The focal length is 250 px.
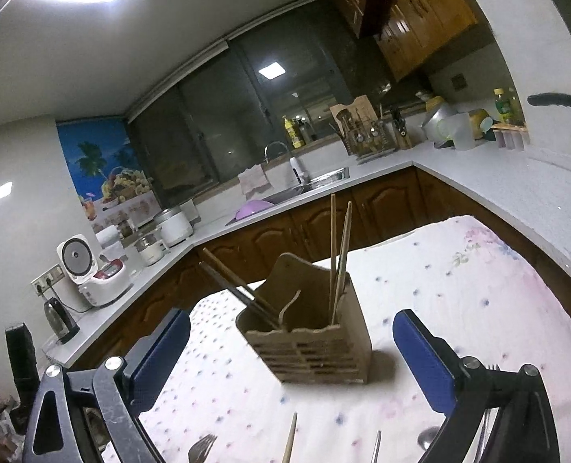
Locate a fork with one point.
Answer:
(197, 457)

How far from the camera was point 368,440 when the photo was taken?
195 mm

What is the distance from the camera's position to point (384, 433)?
0.195 m

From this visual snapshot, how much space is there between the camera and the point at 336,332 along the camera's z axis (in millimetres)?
251

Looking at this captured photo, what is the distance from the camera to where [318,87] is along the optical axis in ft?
5.581

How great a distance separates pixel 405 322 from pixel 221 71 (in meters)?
2.316

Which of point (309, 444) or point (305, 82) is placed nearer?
point (309, 444)

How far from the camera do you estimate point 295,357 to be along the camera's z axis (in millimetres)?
296

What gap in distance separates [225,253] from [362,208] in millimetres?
869

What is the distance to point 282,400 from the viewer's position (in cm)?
30.3

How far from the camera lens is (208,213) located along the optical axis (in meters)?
2.116

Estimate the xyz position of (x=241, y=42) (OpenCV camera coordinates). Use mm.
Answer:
(-381, -1620, 1665)

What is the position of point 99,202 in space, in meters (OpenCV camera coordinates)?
(-1.514, -0.245, 1.627)

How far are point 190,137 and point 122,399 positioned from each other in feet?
7.797

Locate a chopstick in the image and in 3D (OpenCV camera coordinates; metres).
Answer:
(288, 450), at (0.002, 0.268, 0.219)

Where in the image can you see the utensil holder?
(313, 345)

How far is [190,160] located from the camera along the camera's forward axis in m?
2.153

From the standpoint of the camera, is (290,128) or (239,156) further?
(239,156)

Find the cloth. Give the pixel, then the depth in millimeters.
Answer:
[467,284], 330 millimeters

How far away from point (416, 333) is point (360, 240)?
1292 millimetres

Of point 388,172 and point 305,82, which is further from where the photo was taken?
point 305,82
